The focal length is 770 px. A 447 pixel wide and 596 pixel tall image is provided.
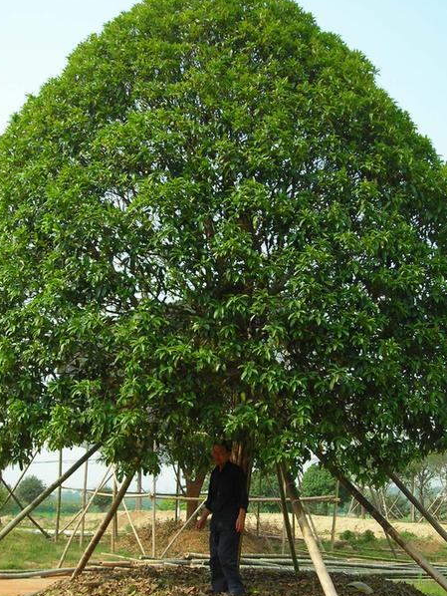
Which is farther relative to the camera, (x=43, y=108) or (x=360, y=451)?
(x=43, y=108)

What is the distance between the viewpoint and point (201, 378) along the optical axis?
351 inches

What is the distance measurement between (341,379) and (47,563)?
10940mm

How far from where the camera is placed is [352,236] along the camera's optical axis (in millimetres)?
8924

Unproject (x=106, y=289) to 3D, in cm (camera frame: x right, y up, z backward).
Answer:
(-136, 10, -899)

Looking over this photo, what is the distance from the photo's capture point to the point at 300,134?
9.45 meters

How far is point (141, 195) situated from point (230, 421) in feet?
9.16

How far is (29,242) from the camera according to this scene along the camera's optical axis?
9683mm

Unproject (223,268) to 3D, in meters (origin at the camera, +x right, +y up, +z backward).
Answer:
(0.00, 0.34, -9.04)

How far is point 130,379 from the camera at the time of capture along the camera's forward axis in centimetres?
848

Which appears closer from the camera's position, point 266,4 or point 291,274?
point 291,274

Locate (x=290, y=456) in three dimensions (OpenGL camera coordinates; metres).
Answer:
(0.72, -1.71, -8.26)

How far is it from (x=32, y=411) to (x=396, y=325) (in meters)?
4.41

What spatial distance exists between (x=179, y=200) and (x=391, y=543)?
15.9 m

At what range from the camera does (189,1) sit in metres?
10.8

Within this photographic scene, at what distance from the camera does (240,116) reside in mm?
9356

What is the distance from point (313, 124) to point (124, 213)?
8.42 ft

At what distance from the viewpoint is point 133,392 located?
8.37 metres

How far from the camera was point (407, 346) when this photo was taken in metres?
8.99

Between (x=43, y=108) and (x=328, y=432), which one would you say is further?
(x=43, y=108)

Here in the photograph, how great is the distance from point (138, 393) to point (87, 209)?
2.26 metres
